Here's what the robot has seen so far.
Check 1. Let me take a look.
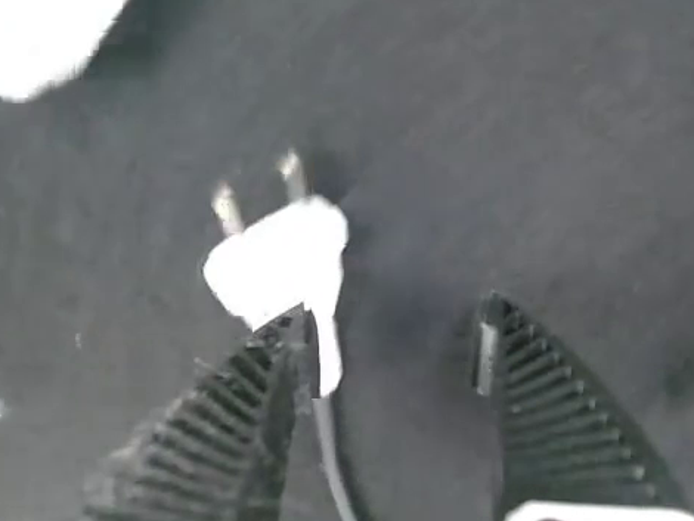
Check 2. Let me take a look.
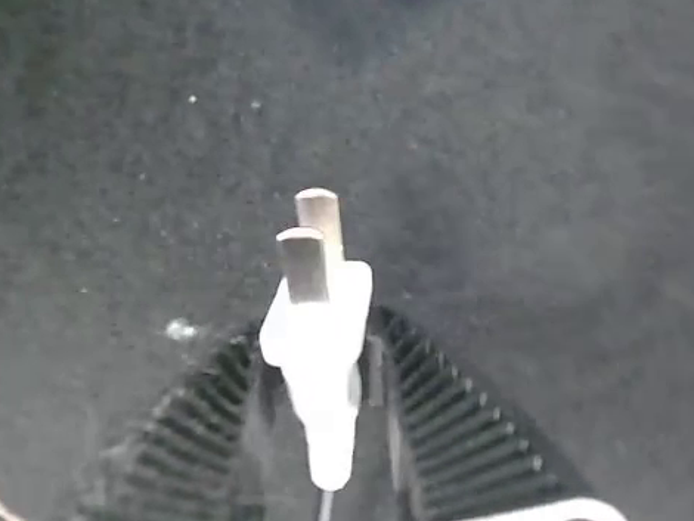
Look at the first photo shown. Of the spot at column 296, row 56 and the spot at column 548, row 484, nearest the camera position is the spot at column 548, row 484.
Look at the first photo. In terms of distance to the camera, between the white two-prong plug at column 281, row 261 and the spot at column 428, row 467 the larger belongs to the spot at column 428, row 467.
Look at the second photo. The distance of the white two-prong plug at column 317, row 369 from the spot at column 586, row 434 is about 3.1 inches.
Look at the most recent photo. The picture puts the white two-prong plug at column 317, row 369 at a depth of 4.4 inches.
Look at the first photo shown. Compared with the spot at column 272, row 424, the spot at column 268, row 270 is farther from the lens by 1.3 inches.
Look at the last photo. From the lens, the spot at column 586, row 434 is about 6.1 inches away.
